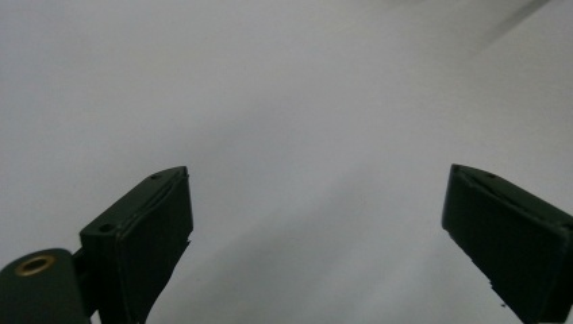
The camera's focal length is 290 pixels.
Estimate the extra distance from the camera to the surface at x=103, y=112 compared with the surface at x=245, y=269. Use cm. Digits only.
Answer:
4.8
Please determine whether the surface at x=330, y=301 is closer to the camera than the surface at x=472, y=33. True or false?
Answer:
True
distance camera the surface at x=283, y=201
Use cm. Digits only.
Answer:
14.7
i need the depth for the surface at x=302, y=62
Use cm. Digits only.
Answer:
20.4
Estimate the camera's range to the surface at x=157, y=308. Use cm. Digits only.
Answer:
12.0
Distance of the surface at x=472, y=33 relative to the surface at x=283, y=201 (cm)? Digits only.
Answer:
20.6
